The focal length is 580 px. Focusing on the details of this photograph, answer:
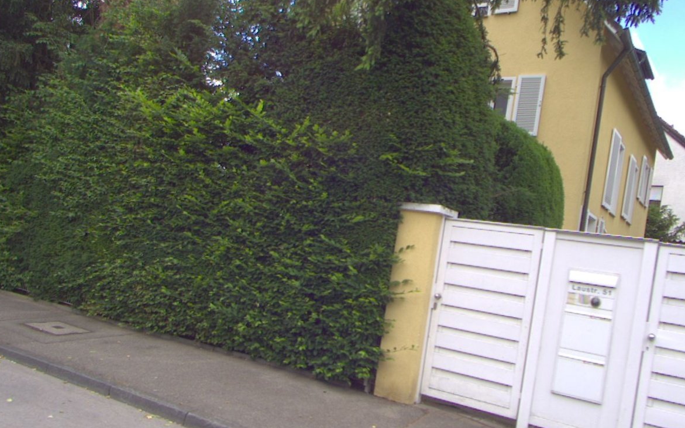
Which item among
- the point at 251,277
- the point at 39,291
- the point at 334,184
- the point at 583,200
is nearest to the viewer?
the point at 334,184

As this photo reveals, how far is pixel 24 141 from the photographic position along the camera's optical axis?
387 inches

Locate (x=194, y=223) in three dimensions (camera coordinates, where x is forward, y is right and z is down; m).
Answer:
(7.37, -1.88, 0.12)

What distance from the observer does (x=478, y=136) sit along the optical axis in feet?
21.8

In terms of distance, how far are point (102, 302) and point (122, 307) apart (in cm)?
40

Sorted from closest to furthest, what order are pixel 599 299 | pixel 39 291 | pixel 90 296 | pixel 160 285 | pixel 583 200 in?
pixel 599 299
pixel 160 285
pixel 90 296
pixel 39 291
pixel 583 200

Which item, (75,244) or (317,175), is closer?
(317,175)

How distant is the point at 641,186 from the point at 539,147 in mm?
12111

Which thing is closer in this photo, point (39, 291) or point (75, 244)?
point (75, 244)

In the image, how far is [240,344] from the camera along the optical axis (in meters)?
7.04

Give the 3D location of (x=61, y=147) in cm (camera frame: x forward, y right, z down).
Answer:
(909, -437, -99)

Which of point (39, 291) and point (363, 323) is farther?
point (39, 291)

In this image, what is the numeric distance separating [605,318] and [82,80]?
312 inches

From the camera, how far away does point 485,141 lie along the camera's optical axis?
22.4 ft

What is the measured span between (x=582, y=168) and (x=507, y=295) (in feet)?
25.1

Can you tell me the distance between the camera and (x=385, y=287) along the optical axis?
19.6ft

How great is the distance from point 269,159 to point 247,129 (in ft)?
1.71

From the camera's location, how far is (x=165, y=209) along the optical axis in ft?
25.4

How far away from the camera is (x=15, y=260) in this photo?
31.4 feet

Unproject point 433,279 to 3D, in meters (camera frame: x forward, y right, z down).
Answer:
(5.94, 0.95, 0.66)

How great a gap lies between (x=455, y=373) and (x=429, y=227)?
4.80 feet

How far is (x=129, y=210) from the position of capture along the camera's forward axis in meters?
8.09

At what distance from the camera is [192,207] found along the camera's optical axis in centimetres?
740
